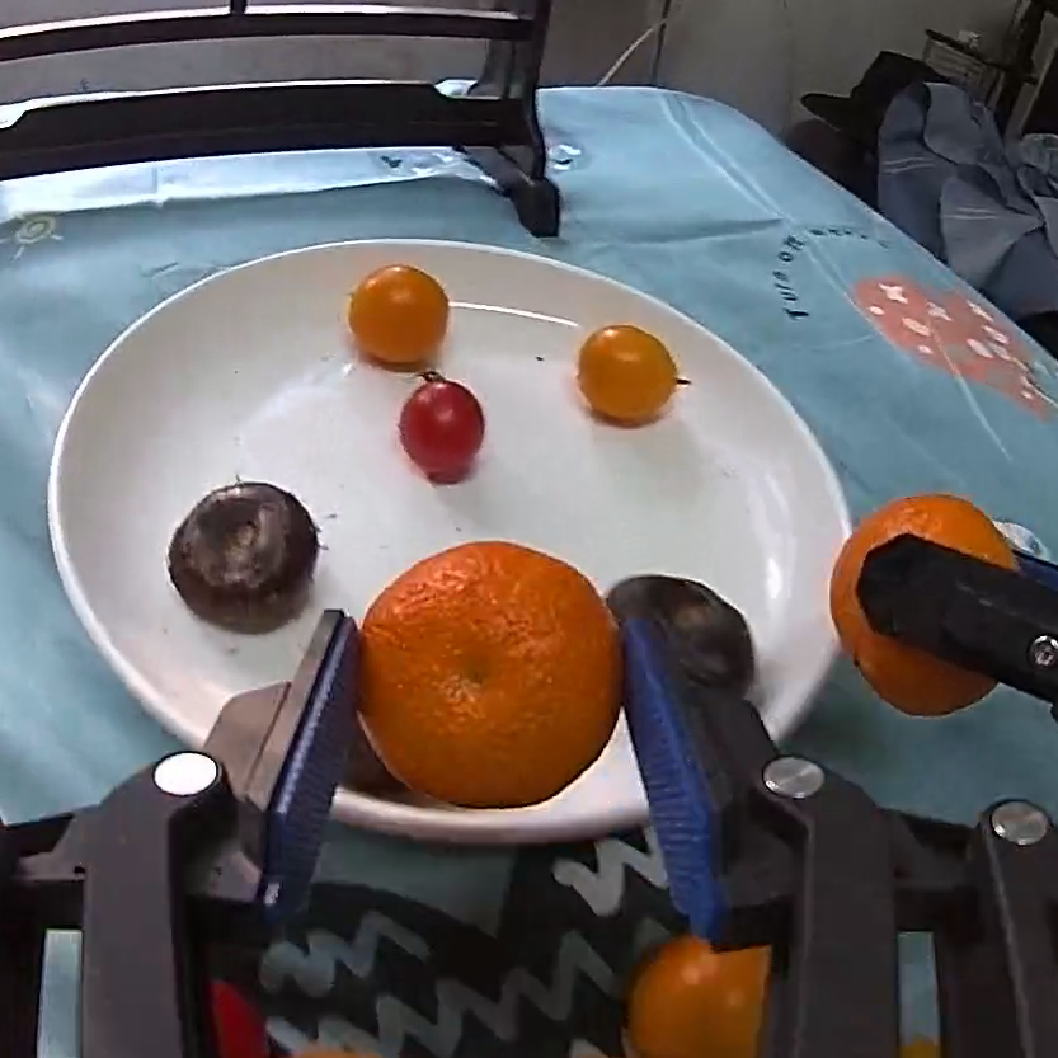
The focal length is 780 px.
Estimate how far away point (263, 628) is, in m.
0.207
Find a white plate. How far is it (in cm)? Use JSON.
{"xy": [243, 376], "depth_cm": 28.5}
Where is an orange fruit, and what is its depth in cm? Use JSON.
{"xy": [489, 652], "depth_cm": 11.2}
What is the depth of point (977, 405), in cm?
35.2
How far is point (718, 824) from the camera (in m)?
0.072
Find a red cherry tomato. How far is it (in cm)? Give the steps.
Location: (440, 417)
Endpoints: (410, 395), (474, 459)
Size in pixels = √((474 − 410)² + (459 − 395)²) = 91 px
Actual size ≈ 3.0 cm
Distance = focal length × actual size / size in pixels = 780 × 3.0 / 91 = 25.7 cm
